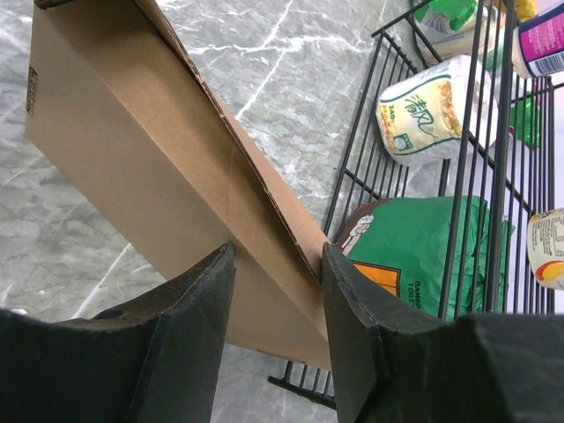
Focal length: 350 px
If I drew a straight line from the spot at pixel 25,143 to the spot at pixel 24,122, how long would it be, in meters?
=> 0.013 meters
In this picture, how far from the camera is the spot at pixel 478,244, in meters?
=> 0.245 meters
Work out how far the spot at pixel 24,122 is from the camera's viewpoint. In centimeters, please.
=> 20.8 centimeters
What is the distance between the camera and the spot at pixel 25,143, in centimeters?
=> 20.7 centimeters
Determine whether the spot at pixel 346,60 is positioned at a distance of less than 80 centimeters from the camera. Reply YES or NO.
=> YES
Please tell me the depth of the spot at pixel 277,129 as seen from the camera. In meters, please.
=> 0.329 meters
